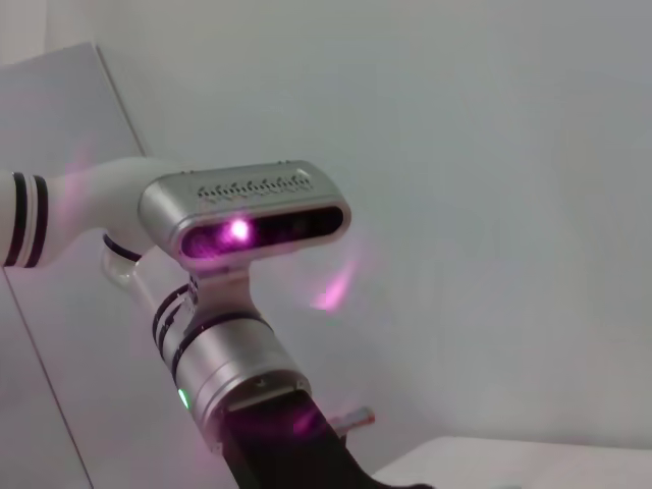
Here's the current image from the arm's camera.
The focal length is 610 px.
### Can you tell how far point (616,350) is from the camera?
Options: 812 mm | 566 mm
566 mm

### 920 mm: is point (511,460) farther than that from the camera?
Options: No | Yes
No

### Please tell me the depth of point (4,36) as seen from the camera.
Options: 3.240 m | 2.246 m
2.246 m

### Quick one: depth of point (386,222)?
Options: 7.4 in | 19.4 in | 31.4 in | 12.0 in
31.4 in

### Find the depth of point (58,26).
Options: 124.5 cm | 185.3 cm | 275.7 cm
185.3 cm

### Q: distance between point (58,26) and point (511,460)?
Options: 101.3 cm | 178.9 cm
178.9 cm

